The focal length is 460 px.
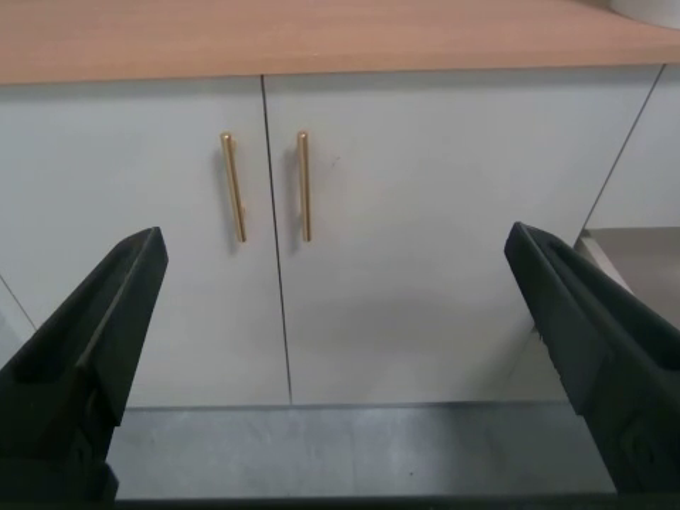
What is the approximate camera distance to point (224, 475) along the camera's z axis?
89.4 cm

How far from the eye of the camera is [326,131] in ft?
1.637

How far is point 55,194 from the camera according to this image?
1.737 feet

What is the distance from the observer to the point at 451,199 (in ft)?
1.897

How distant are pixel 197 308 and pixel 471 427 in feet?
2.109

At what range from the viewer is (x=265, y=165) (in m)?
0.522

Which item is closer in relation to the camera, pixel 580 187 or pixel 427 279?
pixel 580 187

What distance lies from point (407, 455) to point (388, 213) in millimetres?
586

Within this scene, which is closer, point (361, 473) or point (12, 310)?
point (12, 310)

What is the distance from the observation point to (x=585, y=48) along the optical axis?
45.0cm

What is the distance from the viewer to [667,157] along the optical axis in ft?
1.849

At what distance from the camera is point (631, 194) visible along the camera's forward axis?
1.954 ft

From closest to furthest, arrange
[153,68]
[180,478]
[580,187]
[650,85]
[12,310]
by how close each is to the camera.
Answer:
[153,68]
[650,85]
[580,187]
[12,310]
[180,478]

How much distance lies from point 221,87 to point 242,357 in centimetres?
47.4

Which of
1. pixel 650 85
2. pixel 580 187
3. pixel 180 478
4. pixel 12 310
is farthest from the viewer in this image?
pixel 180 478

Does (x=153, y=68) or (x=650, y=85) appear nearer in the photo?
(x=153, y=68)

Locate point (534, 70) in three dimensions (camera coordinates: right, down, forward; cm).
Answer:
(19.0, -18.2, 47.3)

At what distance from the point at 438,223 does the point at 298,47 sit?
0.280m

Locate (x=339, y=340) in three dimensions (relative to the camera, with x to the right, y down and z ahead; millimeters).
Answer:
(-4, 141, 762)

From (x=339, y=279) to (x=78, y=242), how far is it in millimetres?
354

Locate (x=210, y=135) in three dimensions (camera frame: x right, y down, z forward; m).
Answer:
(-0.141, -0.129, 0.491)

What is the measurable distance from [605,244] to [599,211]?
0.512 ft

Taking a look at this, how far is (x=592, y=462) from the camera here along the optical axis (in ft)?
3.114
